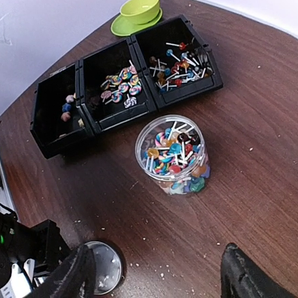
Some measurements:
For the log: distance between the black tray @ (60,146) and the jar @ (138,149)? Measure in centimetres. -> They're about 20.2 centimetres apart.
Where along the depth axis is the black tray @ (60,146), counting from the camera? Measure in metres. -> 0.419 metres.
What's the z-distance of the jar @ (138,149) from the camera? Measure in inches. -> 11.5 inches from the camera.
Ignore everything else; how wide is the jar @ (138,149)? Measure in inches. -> The jar @ (138,149): about 3.4 inches.
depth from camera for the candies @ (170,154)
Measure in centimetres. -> Depth: 29.5 centimetres.
